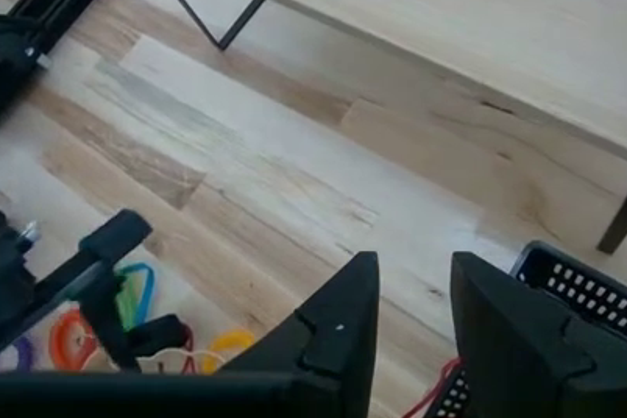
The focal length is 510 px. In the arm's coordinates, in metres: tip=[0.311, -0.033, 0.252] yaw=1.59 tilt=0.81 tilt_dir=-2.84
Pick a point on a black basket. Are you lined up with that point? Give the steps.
Black basket: at (610, 306)
Going straight down, the gripper lands at: (491, 364)
Error right in the image ≈ 0.076 m
Error up in the image ≈ 0.031 m
Image right, in the arm's axes = (cos(yaw), sin(yaw)) = (cos(1.59), sin(1.59)) = (-0.019, 1.000)
Image up, in the arm's axes = (-sin(yaw), cos(yaw)) = (-1.000, -0.019)
Move = error right × image right + error up × image up = 0.076 × (-0.019, 1.000) + 0.031 × (-1.000, -0.019) = (-0.032, 0.075) m
Target = tip + move = (0.311, -0.033) + (-0.032, 0.075) = (0.279, 0.042) m
Distance to move = √((-0.032)² + 0.075²) = 0.082 m
Lined up (within 0.02 m)? 0.082 ≥ 0.02, so no
